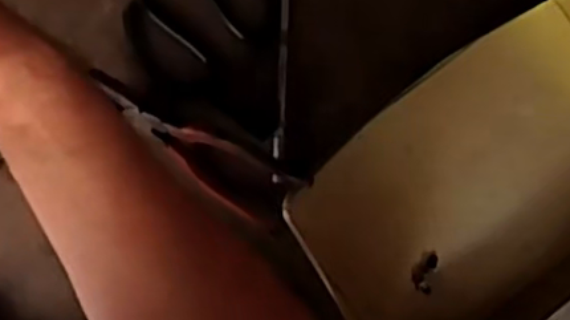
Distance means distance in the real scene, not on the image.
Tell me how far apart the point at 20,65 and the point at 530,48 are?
0.43 m

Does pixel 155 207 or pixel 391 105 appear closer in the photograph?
pixel 155 207

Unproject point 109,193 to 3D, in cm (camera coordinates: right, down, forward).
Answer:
(-8.5, 1.6, 39.6)

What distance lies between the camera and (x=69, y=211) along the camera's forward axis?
0.40 metres

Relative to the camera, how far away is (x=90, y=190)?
0.40 metres

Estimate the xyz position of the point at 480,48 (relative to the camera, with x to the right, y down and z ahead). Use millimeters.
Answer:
(166, -95, 663)

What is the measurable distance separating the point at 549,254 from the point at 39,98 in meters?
0.47

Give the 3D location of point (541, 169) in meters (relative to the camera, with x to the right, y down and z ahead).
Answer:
(0.224, 0.008, 0.682)

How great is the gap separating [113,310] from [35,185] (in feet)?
0.24

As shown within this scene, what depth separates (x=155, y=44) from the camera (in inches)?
25.67

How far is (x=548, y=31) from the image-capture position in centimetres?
65.5

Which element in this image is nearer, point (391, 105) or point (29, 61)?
point (29, 61)

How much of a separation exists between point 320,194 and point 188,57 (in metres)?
0.16

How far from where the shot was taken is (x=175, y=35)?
2.137ft

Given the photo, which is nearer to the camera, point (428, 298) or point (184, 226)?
point (184, 226)

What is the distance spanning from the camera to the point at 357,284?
0.69 metres

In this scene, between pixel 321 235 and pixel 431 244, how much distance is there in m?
0.10

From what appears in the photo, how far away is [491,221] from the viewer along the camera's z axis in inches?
27.09

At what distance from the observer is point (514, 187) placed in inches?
26.93

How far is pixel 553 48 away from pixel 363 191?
0.20 m

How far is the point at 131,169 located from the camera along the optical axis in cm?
39.8
